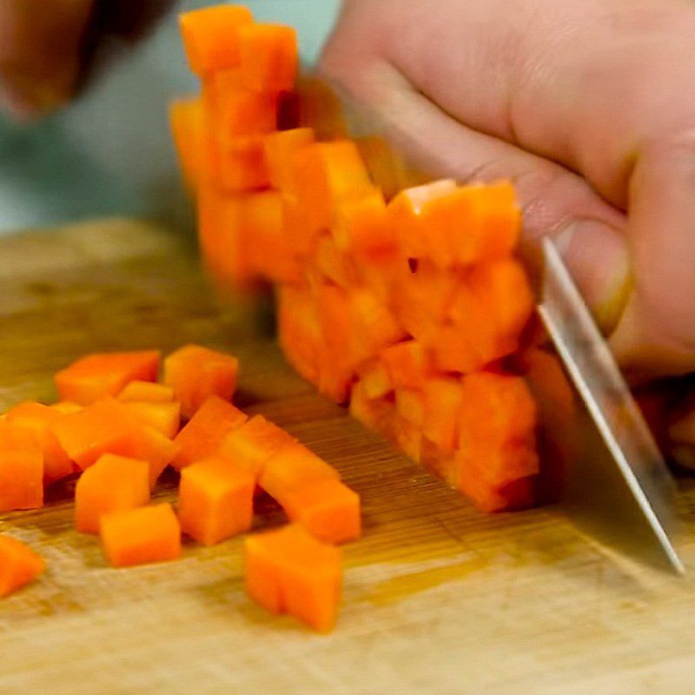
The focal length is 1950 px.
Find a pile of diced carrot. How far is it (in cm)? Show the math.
Position in the image: (361, 262)
Endpoints: (181, 23), (535, 499)
Apparent span = √((535 − 181)² + (499 − 23)²) = 593 px
Actual span ≈ 8.3 cm
Depth = focal length × actual span ÷ apparent span = 1950 × 8.3 ÷ 593 = 27.3 cm
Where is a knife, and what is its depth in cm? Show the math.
Position in the image: (590, 377)
Endpoints: (312, 75), (684, 572)
Apparent span = √((684 − 312)² + (572 − 75)²) = 621 px
Actual span ≈ 8.1 cm
Depth = focal length × actual span ÷ apparent span = 1950 × 8.1 ÷ 621 = 25.4 cm
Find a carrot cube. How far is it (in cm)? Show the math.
Position in the image: (294, 575)
Endpoints: (249, 536), (337, 612)
Apparent span = √((337 − 249)² + (612 − 536)²) = 116 px
Actual span ≈ 1.4 cm
Depth = focal length × actual span ÷ apparent span = 1950 × 1.4 ÷ 116 = 23.5 cm
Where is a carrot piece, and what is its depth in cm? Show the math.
Position in the image: (113, 437)
Endpoints: (56, 423), (175, 452)
Apparent span = √((175 − 56)² + (452 − 423)²) = 122 px
Actual span ≈ 1.7 cm
Depth = focal length × actual span ÷ apparent span = 1950 × 1.7 ÷ 122 = 27.2 cm
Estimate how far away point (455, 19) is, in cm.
30.5
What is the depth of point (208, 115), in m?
0.301
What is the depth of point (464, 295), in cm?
25.2
